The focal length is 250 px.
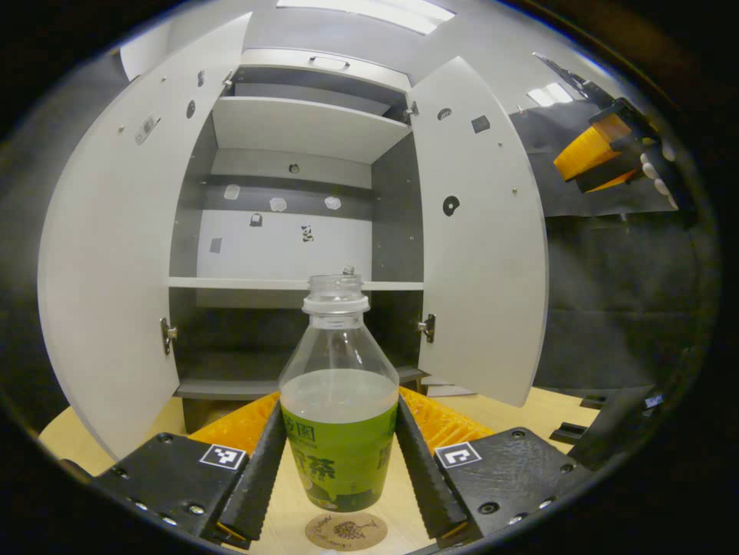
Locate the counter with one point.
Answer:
(544, 408)

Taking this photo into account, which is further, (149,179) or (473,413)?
(473,413)

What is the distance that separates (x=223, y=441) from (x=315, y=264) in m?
0.593

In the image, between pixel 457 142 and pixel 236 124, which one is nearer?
pixel 457 142

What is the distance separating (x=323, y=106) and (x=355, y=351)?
0.561 metres

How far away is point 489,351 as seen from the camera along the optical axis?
0.318 m

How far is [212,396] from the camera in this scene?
27.9cm

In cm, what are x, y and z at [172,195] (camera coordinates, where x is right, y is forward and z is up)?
(-27.2, 24.6, 13.5)

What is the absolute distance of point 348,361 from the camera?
0.096 meters

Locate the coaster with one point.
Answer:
(346, 530)

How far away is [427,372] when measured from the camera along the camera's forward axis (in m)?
0.430

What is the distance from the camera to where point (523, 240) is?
27.7 cm

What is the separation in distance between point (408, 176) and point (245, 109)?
419 mm

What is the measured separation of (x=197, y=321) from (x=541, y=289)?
656 millimetres

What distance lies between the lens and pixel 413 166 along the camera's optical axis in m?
0.504

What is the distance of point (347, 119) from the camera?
46.7 centimetres

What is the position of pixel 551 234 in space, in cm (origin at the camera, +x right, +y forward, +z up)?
(88.6, 93.2, 23.4)

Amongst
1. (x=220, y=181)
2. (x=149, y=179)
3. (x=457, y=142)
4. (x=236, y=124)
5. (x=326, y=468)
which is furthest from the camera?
(x=220, y=181)

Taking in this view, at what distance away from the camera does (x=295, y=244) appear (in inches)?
24.33
